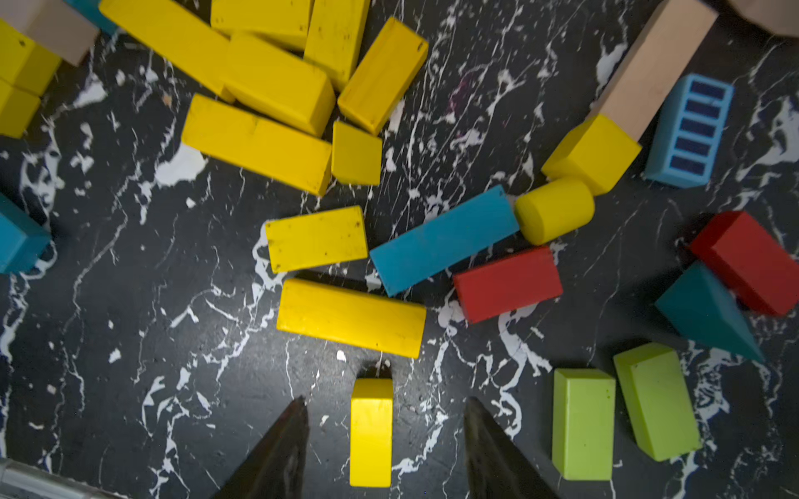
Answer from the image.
displacement to the yellow cube seen at (370, 416), fingertip origin, gripper axes
(in cm) A rough figure will do. Digits only. Count right and up and forward as positive. (-1, -7, 4)
